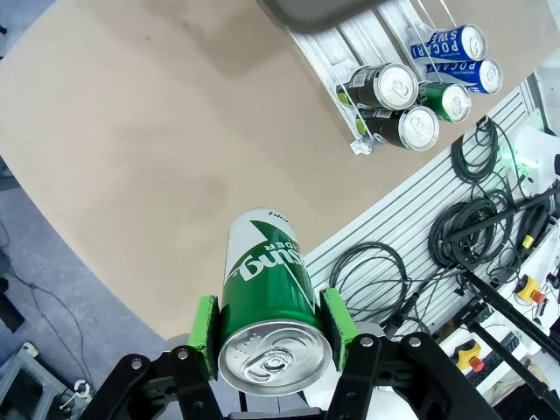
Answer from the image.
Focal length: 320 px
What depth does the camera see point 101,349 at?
Roughly 153.8 cm.
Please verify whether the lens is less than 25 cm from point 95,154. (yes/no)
No
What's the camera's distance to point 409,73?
That's 31.7 cm.
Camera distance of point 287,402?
Close to 158.3 cm.
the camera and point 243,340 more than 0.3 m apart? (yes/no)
No
